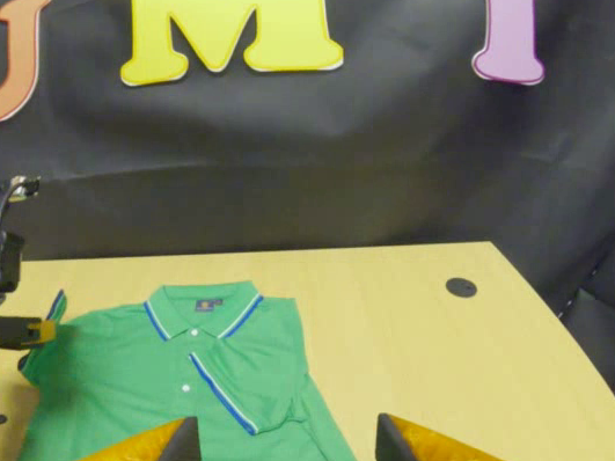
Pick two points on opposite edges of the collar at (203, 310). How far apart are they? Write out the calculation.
Physical size ≈ 16.2 cm
Opposite edges: (148, 314), (254, 308)
Size in pixels = sqrt((254 - 148)^2 + (314 - 308)^2) = 106 px
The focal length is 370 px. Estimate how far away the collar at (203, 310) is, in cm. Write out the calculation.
Distance from the camera = focal length * physical size / size in pixels = 370 * 16.2 / 106 = 56.5 cm
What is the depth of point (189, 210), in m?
0.64
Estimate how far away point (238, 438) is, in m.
0.35
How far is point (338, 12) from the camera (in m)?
0.44
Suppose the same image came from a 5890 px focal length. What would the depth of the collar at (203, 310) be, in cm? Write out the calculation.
Distance from the camera = focal length * physical size / size in pixels = 5890 * 16.2 / 106 = 900.2 cm
